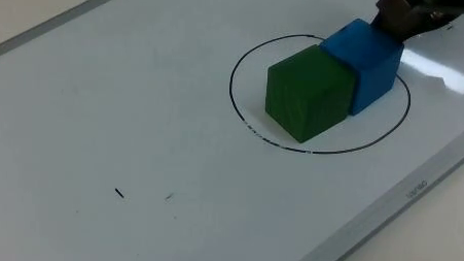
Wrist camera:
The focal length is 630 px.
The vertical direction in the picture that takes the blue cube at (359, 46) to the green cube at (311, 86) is down.
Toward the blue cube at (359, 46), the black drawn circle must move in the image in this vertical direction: up.
